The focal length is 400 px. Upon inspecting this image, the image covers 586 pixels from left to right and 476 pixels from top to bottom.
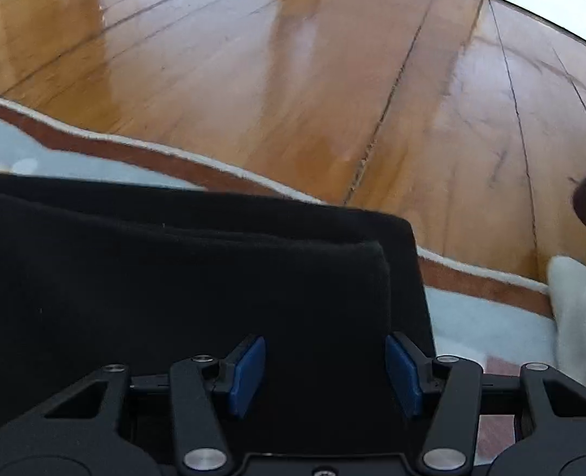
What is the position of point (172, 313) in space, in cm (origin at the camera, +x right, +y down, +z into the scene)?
(-4.5, 2.8, 14.5)

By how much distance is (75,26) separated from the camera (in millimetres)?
357

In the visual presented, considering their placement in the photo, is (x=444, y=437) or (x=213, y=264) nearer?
(x=444, y=437)

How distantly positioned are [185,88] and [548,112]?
374mm

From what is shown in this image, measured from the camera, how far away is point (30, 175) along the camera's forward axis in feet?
0.66

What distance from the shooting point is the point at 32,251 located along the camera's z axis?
158mm

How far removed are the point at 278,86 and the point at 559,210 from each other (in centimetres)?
23.3

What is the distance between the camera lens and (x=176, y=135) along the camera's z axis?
240 millimetres

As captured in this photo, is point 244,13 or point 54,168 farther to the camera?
point 244,13

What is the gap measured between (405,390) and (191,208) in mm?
138

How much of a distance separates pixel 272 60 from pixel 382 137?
13.1 cm

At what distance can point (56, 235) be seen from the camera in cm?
16.0

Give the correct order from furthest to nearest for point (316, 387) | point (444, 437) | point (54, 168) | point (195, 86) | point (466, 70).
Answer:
point (466, 70) > point (195, 86) > point (54, 168) > point (316, 387) > point (444, 437)

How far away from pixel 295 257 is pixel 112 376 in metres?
0.08

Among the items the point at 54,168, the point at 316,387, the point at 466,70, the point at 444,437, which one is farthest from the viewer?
the point at 466,70

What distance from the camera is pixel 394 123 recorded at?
0.28 meters

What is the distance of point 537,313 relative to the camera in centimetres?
18.3

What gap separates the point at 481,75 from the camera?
0.39 m

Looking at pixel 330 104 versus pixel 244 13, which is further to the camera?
pixel 244 13

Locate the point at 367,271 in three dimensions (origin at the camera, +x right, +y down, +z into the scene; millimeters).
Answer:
(28, 13, 147)

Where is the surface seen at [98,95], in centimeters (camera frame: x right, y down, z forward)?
(-14.7, -10.7, 26.6)

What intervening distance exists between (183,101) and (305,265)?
0.18 m

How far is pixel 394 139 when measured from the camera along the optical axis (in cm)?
26.9
